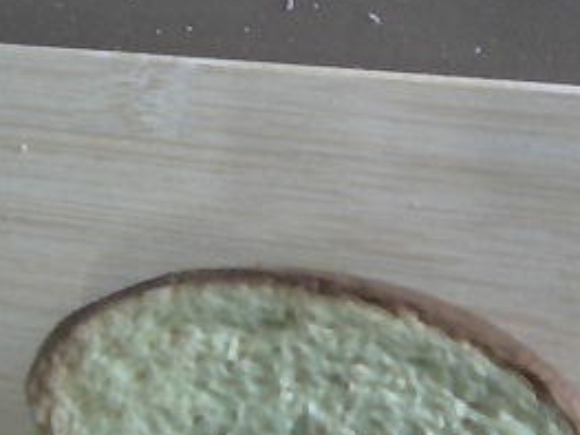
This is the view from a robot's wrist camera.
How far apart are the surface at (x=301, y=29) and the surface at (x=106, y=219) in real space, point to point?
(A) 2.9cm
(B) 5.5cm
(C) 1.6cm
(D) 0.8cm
B
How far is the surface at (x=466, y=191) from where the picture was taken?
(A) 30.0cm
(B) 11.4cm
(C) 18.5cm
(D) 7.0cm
C
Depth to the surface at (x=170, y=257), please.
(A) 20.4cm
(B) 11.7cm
A
